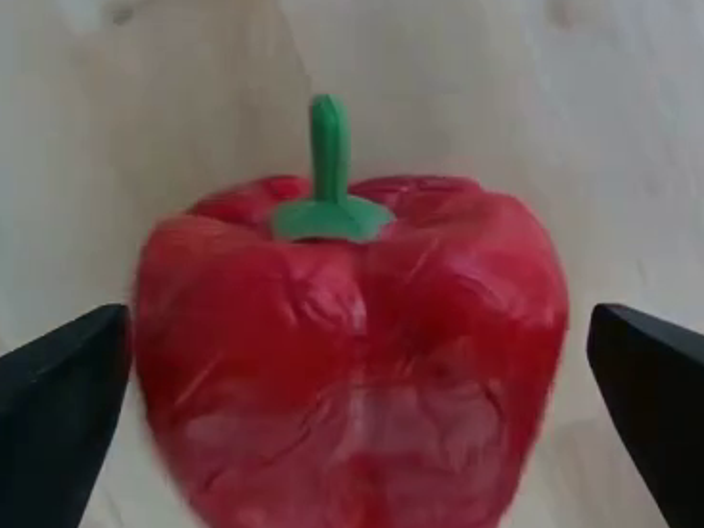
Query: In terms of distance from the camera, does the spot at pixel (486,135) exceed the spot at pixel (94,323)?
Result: yes
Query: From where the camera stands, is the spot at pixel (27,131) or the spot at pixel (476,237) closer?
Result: the spot at pixel (476,237)
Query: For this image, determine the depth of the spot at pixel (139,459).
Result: roughly 15.4 cm
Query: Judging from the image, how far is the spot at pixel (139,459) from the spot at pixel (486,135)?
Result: roughly 11.4 cm
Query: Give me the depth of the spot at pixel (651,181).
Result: roughly 14.0 cm
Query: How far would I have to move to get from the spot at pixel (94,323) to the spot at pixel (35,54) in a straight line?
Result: roughly 7.2 cm
